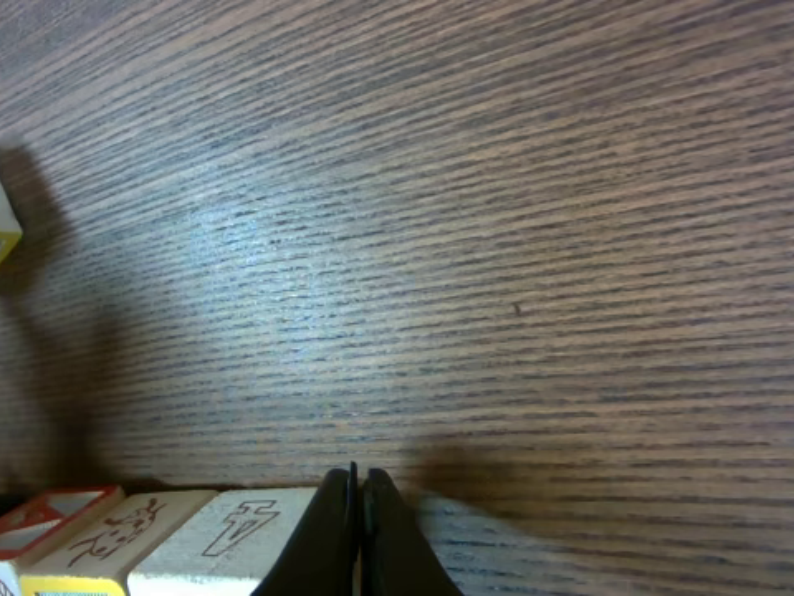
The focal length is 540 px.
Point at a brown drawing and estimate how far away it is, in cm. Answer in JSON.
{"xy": [253, 514], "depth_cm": 10.7}
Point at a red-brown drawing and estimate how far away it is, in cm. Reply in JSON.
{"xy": [124, 528], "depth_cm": 11.6}
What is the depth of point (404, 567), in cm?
6.0
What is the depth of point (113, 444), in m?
0.141
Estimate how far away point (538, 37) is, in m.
0.090
